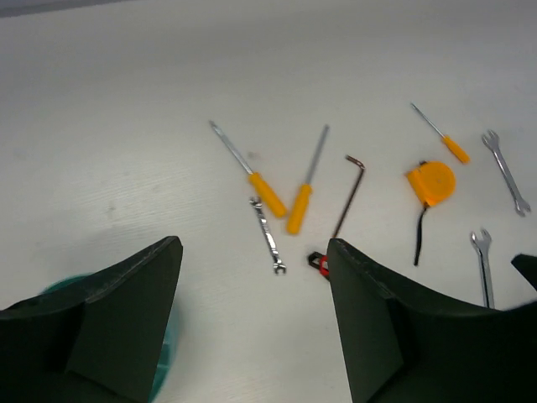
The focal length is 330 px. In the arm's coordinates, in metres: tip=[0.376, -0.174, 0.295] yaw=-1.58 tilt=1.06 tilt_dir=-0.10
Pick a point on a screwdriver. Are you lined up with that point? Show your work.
Screwdriver: at (267, 195)
Spot straight below the gripper: (228, 257)
Error right in the image ≈ 0.046 m
Error up in the image ≈ 0.078 m
Image right, in the arm's axes = (cos(yaw), sin(yaw)) = (cos(-1.58), sin(-1.58)) = (-0.009, -1.000)
Image up, in the arm's axes = (-sin(yaw), cos(yaw)) = (1.000, -0.009)
Move = error right × image right + error up × image up = 0.046 × (-0.009, -1.000) + 0.078 × (1.000, -0.009) = (0.078, -0.047) m
Goal = tip + move = (0.376, -0.174) + (0.078, -0.047) = (0.454, -0.221) m
Length of the move = √(0.078² + (-0.047)²) = 0.091 m
Lined up (within 0.02 m)? 0.091 ≥ 0.02, so no
